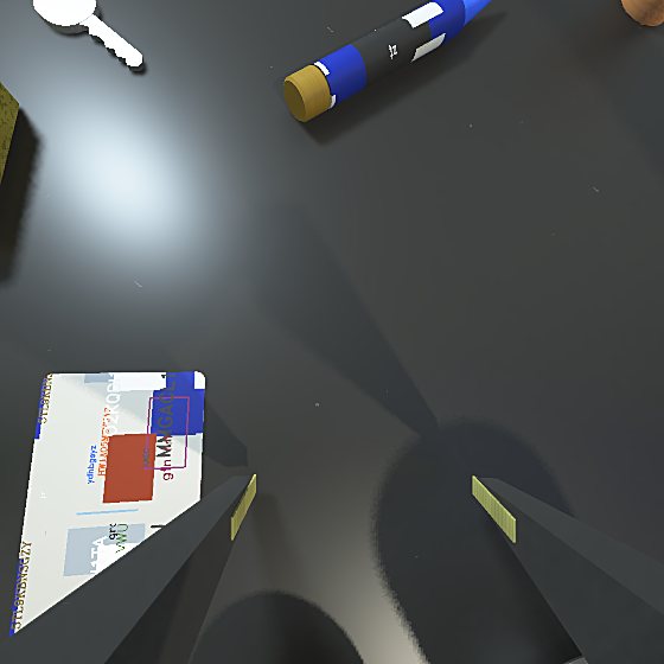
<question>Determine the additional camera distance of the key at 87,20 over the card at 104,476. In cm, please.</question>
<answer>3.0 centimeters</answer>
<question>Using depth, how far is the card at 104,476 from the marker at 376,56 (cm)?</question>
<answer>19.5 centimeters</answer>
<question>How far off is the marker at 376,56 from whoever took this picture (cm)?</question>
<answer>15.1 centimeters</answer>
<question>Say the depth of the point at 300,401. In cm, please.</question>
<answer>13.4 centimeters</answer>
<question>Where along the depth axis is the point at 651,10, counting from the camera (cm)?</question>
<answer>19.4 centimeters</answer>
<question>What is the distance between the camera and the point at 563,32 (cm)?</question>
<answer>19.2 centimeters</answer>
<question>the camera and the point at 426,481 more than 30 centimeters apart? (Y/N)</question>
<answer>N</answer>
